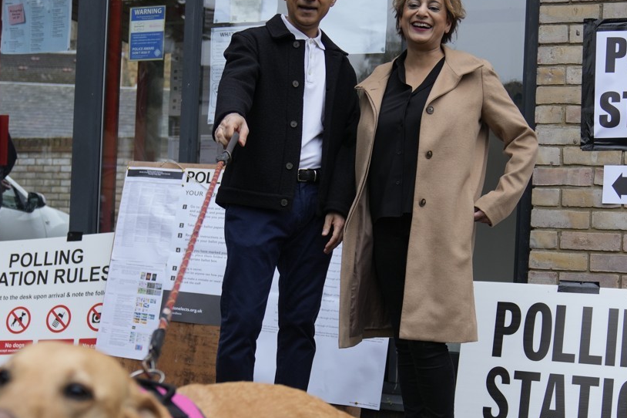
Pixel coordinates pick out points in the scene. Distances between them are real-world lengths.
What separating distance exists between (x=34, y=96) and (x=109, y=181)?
1.75m

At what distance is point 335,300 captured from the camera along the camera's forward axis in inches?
183

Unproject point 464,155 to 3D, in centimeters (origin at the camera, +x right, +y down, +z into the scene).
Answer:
(67, -24, 361)

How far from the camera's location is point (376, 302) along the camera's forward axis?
386 cm

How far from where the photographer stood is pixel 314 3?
3.57 m

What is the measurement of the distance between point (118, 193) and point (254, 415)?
4011mm

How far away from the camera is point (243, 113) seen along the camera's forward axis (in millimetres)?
3288

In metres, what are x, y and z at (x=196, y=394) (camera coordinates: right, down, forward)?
(-0.30, 0.48, 2.13)

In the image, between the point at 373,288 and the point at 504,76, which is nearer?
the point at 373,288

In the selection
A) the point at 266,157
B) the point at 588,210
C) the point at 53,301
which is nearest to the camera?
the point at 266,157

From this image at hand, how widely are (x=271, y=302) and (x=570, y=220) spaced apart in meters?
1.75

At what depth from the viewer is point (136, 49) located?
5.90m

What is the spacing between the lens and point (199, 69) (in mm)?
5508

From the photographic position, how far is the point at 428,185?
11.8 feet

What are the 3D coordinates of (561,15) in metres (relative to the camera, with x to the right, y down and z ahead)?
(1.37, -1.06, 4.50)

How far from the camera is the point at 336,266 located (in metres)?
4.68

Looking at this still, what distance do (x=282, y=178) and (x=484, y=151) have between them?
991mm

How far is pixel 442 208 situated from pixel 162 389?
190cm

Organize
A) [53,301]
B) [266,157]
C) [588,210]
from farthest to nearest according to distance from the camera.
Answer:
[53,301] > [588,210] > [266,157]

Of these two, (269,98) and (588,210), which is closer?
(269,98)

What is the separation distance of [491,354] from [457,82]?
1466 mm

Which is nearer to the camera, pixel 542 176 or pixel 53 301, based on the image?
pixel 542 176

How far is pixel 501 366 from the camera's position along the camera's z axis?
421 centimetres
